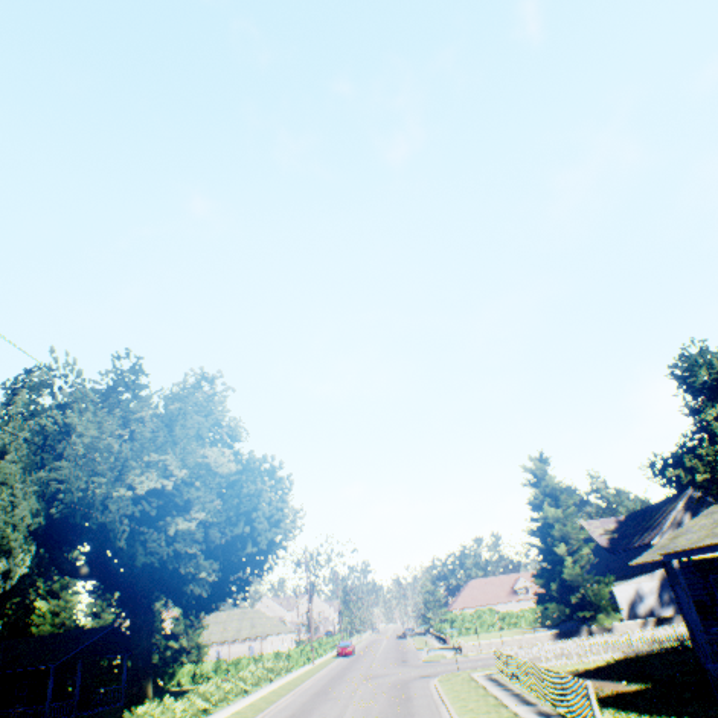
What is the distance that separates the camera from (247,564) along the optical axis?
33880 mm

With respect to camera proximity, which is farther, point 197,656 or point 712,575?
point 197,656

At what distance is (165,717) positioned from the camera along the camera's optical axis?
66.8 feet

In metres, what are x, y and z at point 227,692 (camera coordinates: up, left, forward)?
(-20.22, 7.90, 27.95)

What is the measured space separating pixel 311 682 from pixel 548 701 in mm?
23512

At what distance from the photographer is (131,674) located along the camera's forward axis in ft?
93.0

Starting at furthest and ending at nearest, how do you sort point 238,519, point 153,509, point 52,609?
point 52,609, point 238,519, point 153,509

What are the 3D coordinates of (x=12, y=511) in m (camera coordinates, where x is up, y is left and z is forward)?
(-8.44, 18.79, 25.73)

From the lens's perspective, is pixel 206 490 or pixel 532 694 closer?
pixel 532 694

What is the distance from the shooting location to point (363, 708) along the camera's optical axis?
21464 millimetres

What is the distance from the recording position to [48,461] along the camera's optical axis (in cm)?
2688

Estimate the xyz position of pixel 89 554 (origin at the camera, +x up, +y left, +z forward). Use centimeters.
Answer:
(-1042, 1421, 2484)

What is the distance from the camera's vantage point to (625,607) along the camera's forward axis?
1698 inches

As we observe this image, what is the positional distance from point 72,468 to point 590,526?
5864 cm

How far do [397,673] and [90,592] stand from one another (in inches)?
828

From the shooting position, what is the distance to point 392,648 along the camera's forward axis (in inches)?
2323

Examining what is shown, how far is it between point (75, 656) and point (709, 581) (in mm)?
39809

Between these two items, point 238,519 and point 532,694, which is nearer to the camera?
point 532,694

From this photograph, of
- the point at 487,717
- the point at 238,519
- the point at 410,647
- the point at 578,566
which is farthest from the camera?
the point at 410,647

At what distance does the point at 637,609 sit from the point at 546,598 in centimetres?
883

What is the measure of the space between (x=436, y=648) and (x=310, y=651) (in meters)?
14.8

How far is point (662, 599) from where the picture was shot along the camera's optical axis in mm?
43210

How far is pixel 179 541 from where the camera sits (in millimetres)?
25764
